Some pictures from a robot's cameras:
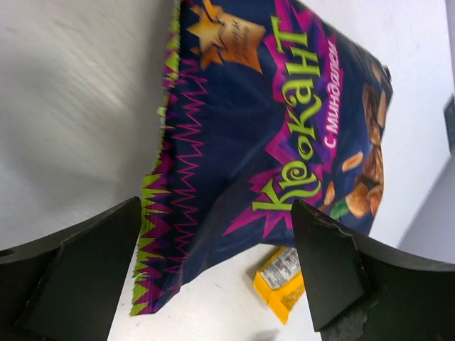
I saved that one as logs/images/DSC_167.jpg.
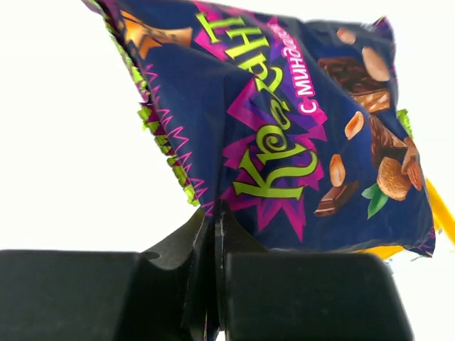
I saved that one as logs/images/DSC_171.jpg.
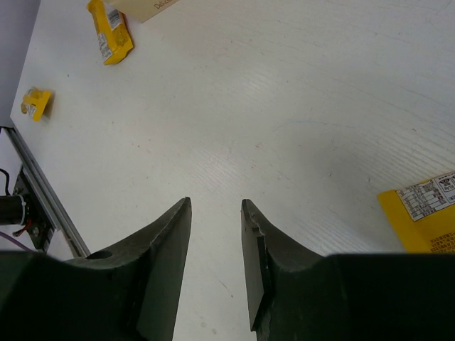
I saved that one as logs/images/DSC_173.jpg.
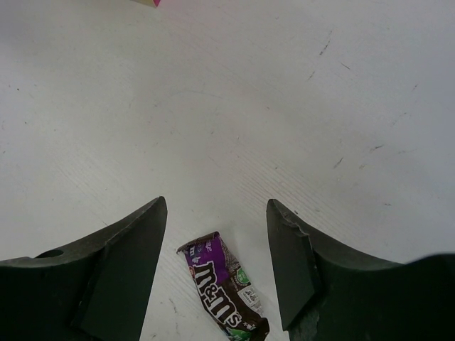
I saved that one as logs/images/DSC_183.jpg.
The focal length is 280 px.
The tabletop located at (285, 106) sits 31.1 cm from the camera.
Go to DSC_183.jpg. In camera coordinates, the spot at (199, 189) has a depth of 30.7 cm.
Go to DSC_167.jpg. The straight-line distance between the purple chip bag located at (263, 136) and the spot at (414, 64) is 29.2 cm.
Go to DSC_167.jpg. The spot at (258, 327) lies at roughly 28.6 cm from the camera.
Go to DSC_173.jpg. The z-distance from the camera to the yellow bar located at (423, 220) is 18.1 cm.
